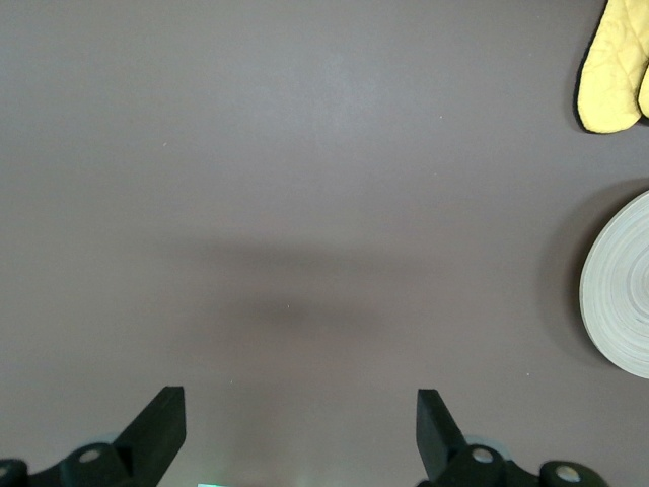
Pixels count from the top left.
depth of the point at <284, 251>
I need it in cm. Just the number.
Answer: 55.4
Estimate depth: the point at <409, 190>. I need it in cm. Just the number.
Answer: 54.2
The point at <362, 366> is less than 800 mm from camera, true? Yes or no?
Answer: yes
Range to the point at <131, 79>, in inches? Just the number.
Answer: 19.9
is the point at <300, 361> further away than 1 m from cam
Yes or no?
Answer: no
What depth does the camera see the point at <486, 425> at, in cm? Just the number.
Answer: 62.5
